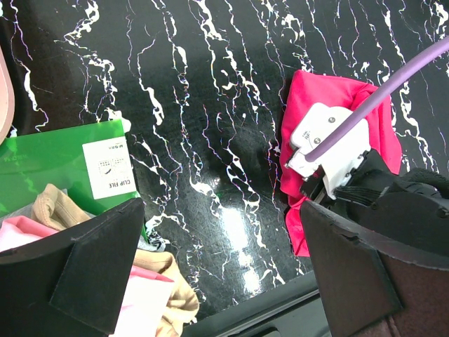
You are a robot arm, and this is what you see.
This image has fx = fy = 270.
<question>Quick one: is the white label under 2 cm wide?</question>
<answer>No.</answer>
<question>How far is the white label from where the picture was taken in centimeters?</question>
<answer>Approx. 34.1 cm.</answer>
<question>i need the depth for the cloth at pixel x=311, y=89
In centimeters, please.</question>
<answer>Approx. 39.7 cm.</answer>
